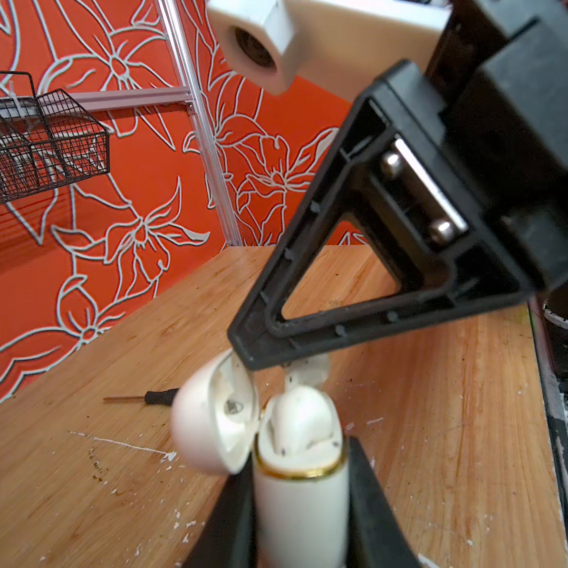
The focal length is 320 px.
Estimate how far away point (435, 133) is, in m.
0.082
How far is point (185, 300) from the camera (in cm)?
68.6
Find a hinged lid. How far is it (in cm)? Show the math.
Pixel: (215, 427)
Endpoints: (189, 377), (247, 460)
Size in pixels = √((247 − 189)² + (460 − 377)²) = 101 px
True size ≈ 2.2 cm
Distance = focal length × true size / size in pixels = 320 × 2.2 / 101 = 7.0 cm
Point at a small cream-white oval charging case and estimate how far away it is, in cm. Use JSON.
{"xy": [298, 521], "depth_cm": 6.3}
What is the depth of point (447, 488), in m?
0.260
